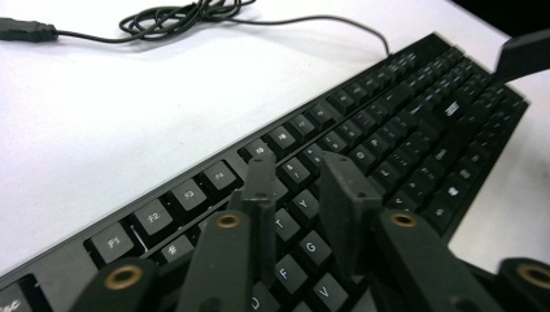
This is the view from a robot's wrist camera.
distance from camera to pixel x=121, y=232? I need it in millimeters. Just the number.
122

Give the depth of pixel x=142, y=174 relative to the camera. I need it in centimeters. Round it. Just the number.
16

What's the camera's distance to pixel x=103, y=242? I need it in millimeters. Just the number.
118

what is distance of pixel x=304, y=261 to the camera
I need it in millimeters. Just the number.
139

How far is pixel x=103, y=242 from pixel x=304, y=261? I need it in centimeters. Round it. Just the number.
9

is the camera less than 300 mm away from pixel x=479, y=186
yep

